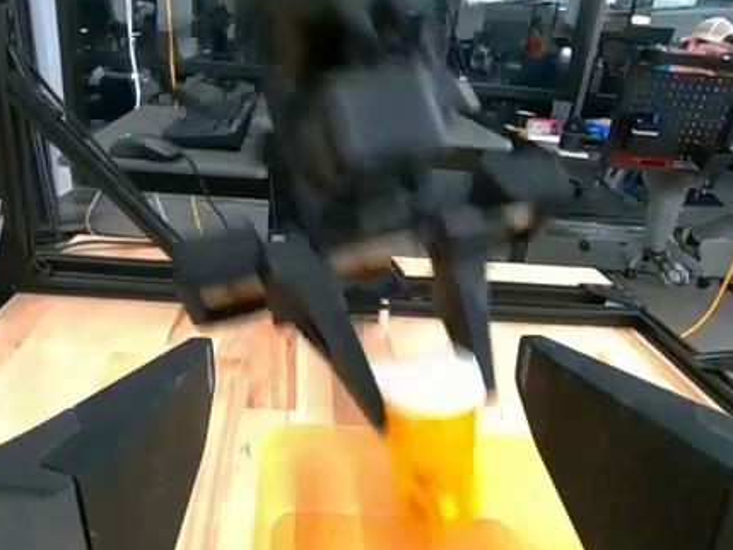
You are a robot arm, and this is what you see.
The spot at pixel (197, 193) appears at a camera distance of 94 cm.
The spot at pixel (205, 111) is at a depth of 126 cm.
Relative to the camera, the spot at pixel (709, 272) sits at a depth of 319 cm.
